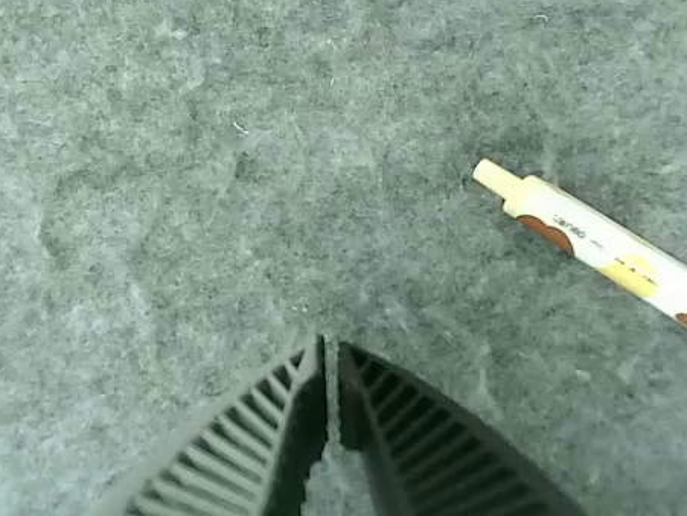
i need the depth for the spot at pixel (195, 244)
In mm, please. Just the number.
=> 170
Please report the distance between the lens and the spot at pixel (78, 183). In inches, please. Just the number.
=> 7.0
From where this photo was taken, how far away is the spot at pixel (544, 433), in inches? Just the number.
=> 5.8
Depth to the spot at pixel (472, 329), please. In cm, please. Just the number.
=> 15.6
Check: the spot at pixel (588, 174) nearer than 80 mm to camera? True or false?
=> false
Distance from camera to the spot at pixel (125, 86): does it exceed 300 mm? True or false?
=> false
